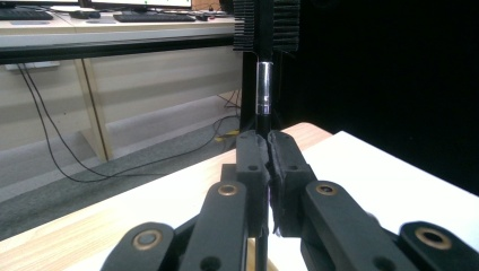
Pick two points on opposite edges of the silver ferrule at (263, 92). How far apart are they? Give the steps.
Physical size ≈ 2.3 cm
Opposite edges: (263, 114), (264, 62)
Size in pixels = sqrt((264 - 263)^2 + (114 - 62)^2) = 52 px
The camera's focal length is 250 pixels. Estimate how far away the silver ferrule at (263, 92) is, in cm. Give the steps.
Distance = focal length * physical size / size in pixels = 250 * 2.3 / 52 = 11.1 cm
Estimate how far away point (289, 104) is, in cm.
142.3
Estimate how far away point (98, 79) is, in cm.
119.9
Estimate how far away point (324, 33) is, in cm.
109.9
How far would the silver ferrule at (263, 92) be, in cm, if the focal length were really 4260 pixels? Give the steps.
Distance = focal length * physical size / size in pixels = 4260 * 2.3 / 52 = 188.4 cm
